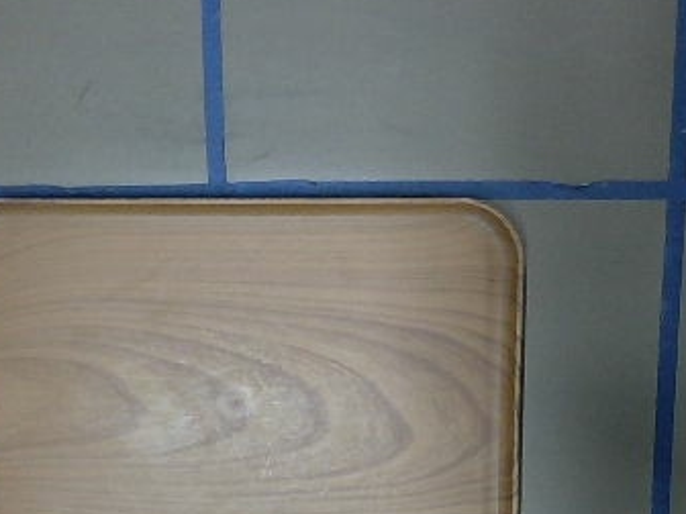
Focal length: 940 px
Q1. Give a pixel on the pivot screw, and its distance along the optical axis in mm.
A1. I can't find the pivot screw in this picture.

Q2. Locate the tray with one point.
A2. <239, 396>

